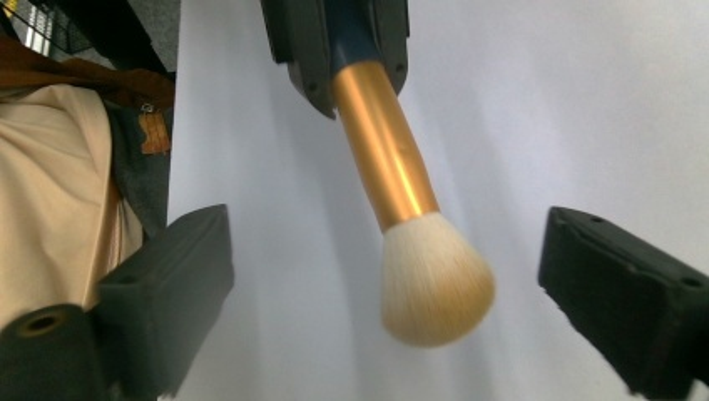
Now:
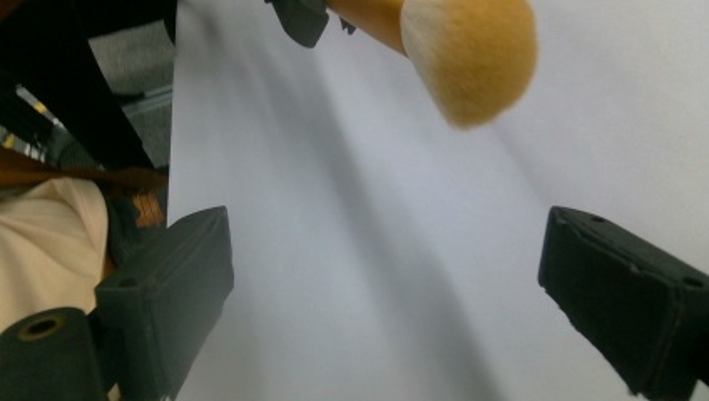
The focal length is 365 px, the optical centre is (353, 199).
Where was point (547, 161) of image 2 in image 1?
[607, 176]
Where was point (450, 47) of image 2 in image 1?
moved
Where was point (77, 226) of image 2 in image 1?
[79, 143]
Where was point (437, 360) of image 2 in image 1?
[436, 378]
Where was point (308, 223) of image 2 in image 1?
[322, 203]
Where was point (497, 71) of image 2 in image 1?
moved
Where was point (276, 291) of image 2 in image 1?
[280, 276]
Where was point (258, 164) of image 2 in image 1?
[273, 121]
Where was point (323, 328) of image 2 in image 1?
[325, 324]
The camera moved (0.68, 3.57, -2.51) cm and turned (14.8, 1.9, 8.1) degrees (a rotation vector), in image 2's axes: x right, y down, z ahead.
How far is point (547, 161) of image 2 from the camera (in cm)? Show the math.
In image 1: (607, 176)
Lens distortion: small
With the camera's turn undone = (607, 176) rotated by (-14.8, -1.9, -8.1) degrees = (592, 236)
Shift in y = 236 − 161 = 75 px
Pixels from centre = 236 − 199 = 37 px
Depth = (focal length × move down − pixels from centre × move ahead) ÷ shift = (365 × 3.57 − 37 × (-2.51)) ÷ 75 = (1303.05 − (-92.87)) ÷ 75 = 1395.92 ÷ 75 = 18.6 cm
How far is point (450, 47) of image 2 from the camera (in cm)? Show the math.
In image 1: it moved, so can't triangulate
Estimated depth ≈ 8.1 cm
